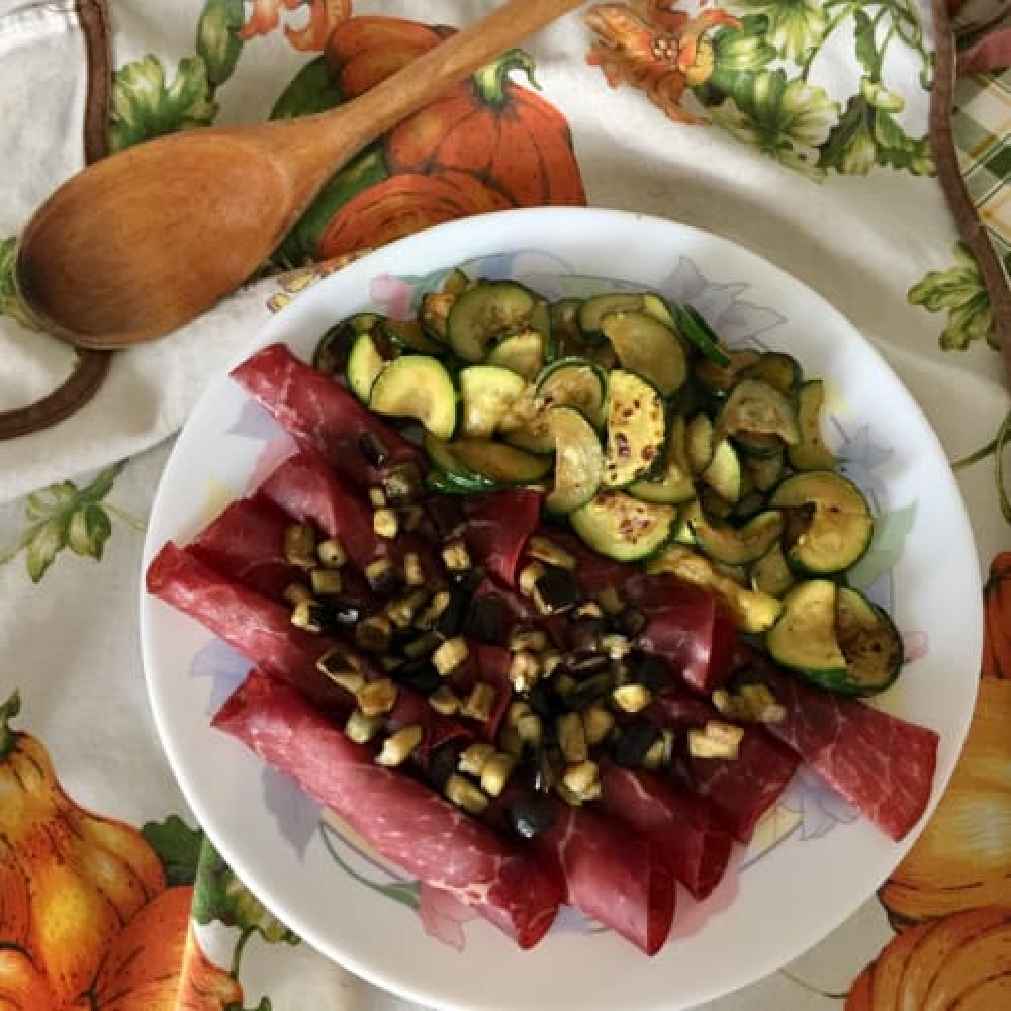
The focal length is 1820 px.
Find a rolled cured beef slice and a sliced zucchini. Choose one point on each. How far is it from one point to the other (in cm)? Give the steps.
Rolled cured beef slice: pixel (397, 809), depth ≈ 53.9 cm
Sliced zucchini: pixel (836, 639), depth ≈ 56.4 cm
Offset across the image ≈ 14.3 cm
Depth offset = 56.4 - 53.9 = 2.5 cm
Distance = √(offset across the image² + depth offset²) = √(14.3² + 2.5²) = 14.5 cm
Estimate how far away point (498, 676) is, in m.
0.559
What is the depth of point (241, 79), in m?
0.657
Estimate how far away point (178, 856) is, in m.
0.582
